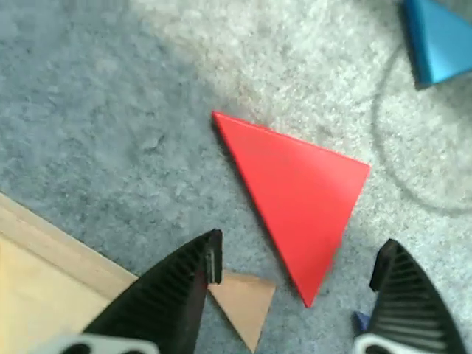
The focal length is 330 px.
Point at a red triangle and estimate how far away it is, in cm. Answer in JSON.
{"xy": [305, 187], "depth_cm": 13.9}
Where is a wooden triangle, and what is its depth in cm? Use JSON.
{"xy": [243, 295], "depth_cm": 14.6}
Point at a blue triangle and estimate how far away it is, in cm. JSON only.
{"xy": [441, 35], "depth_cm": 12.7}
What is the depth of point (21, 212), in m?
0.135
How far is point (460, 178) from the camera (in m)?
0.151
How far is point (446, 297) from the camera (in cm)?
16.5
